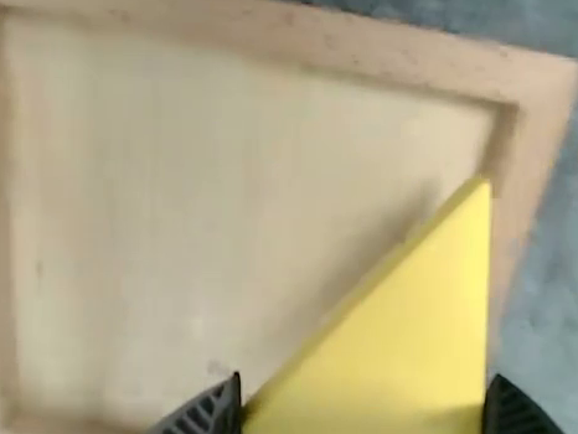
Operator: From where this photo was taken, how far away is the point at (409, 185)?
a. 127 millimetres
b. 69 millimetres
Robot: a. 127 millimetres
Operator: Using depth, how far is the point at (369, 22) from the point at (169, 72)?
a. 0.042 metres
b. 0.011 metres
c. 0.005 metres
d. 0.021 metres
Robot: a. 0.042 metres
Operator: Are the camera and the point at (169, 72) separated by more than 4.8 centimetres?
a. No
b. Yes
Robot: b. Yes
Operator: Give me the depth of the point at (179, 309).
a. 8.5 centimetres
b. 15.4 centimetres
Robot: b. 15.4 centimetres
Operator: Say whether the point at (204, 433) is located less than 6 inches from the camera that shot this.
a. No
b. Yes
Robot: b. Yes
